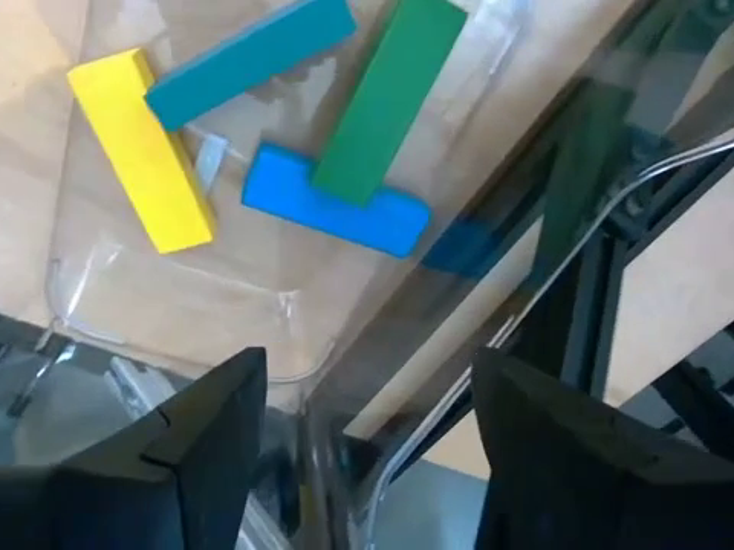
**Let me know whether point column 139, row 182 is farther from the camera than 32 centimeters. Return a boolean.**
false

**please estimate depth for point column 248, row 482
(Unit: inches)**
About 3.4 inches.

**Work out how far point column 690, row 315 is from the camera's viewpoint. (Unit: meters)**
Point column 690, row 315 sits about 0.297 meters away.

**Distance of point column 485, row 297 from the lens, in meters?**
The camera is 0.240 meters from point column 485, row 297.

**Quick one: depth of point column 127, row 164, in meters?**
Close to 0.178 meters.

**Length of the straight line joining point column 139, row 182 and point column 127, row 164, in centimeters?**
I get 0.8 centimeters.

